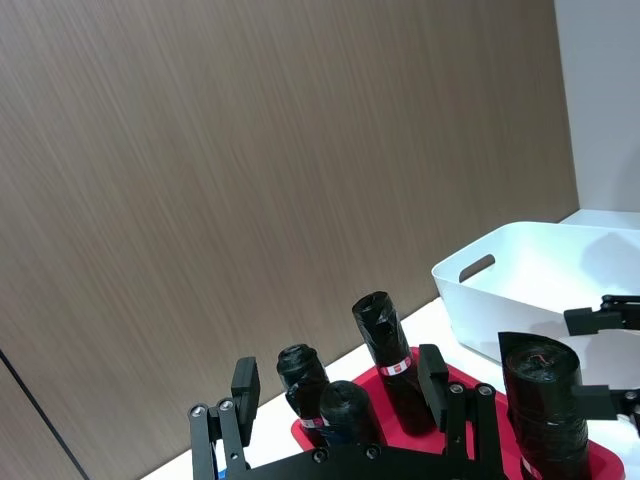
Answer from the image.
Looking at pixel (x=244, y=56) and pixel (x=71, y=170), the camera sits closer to pixel (x=71, y=170).
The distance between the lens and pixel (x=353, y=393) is 0.291 m.
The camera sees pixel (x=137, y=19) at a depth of 0.449 m.
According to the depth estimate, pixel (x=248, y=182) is 0.528 m from the camera.
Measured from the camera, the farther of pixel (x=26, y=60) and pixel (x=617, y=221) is pixel (x=617, y=221).
